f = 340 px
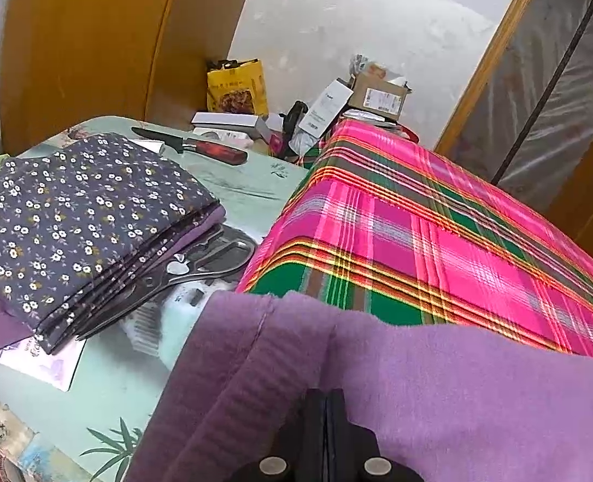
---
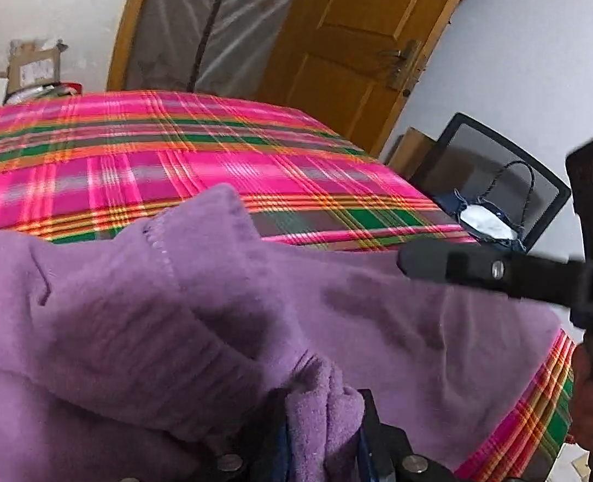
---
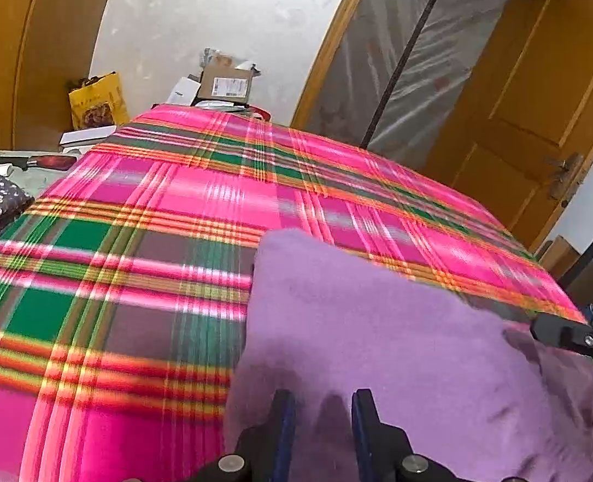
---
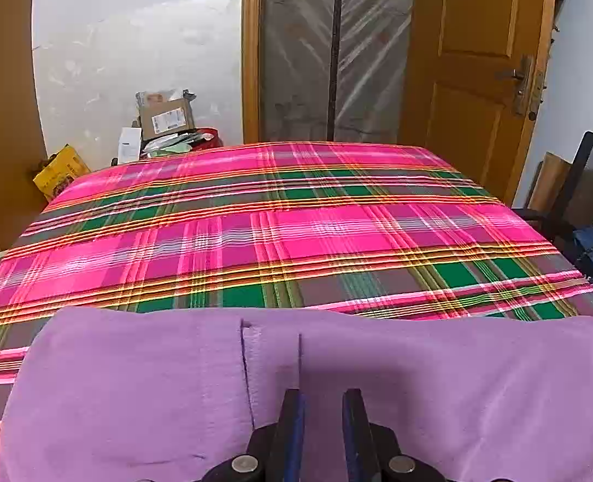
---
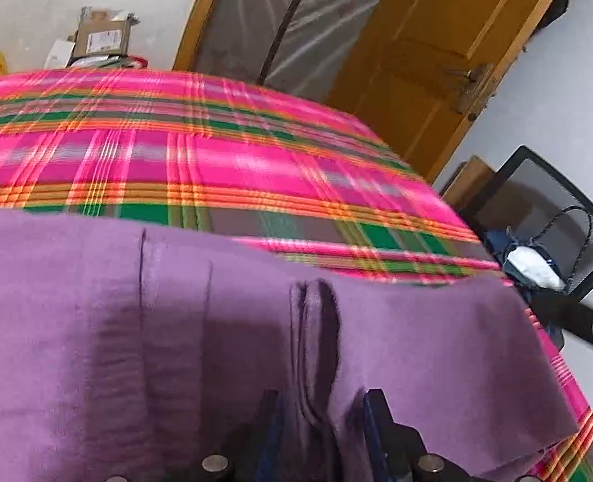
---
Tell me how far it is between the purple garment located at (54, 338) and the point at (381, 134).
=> 126.9 centimetres
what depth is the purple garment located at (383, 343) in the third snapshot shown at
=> 17.1 centimetres
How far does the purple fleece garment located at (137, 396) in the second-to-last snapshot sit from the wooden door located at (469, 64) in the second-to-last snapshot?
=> 130.1 centimetres
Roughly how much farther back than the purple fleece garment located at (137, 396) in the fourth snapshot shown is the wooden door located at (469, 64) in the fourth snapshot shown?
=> 80.1 centimetres
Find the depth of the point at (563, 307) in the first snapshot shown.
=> 27.9 centimetres
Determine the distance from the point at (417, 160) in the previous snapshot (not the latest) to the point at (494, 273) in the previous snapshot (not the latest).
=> 36.9 centimetres
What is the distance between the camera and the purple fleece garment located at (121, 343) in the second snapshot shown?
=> 10.9 centimetres
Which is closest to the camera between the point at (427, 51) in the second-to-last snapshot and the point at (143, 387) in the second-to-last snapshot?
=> The point at (143, 387) in the second-to-last snapshot
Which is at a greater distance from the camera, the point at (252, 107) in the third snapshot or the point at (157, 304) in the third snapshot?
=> The point at (252, 107) in the third snapshot
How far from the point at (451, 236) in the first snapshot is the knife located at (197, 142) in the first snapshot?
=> 46.3 centimetres
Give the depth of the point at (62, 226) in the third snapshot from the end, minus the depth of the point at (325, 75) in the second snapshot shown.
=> -102.5 centimetres
